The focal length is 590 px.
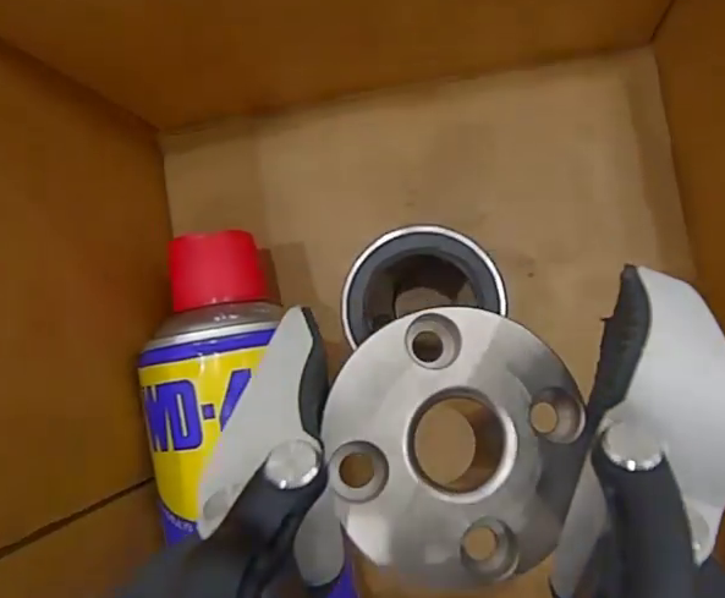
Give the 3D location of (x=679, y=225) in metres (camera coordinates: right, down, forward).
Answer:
(0.130, -0.030, 0.231)

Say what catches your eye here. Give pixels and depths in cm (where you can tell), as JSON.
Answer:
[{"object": "round steel flange", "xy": [390, 407], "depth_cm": 11.2}, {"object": "dark ring", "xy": [369, 269]}, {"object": "spray can", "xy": [201, 391], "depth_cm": 19.9}]

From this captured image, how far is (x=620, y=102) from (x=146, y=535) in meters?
0.250

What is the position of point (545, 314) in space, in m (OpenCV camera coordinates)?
(0.074, 0.008, 0.241)

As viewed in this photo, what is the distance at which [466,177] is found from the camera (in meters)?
0.249

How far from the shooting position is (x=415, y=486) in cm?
11.0

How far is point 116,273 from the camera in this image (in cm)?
22.8

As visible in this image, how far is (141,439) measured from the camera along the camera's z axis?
0.222 meters

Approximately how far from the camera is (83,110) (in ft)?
0.727

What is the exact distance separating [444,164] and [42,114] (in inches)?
5.74

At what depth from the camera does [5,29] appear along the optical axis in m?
0.180

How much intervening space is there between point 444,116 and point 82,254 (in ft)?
0.490

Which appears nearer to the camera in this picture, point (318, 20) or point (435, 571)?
point (435, 571)

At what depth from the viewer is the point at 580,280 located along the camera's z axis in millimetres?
238

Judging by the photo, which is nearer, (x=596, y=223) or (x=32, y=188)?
(x=32, y=188)

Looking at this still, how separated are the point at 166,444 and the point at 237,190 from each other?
11.6 centimetres

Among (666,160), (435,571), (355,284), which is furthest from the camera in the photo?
(666,160)

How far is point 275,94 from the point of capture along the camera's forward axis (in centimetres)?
24.8
